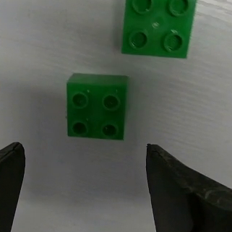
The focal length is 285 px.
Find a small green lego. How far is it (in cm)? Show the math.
Pixel: (97, 106)
Endpoints: (93, 138), (98, 74)
Span in the image = √((98 - 93)² + (138 - 74)²) = 64 px
Actual span ≈ 3.5 cm
Depth = focal length · actual span / span in the image = 285 · 3.5 / 64 = 15.6 cm
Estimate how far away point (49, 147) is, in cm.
18.6
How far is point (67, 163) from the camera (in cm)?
18.9
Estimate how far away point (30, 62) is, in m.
0.164
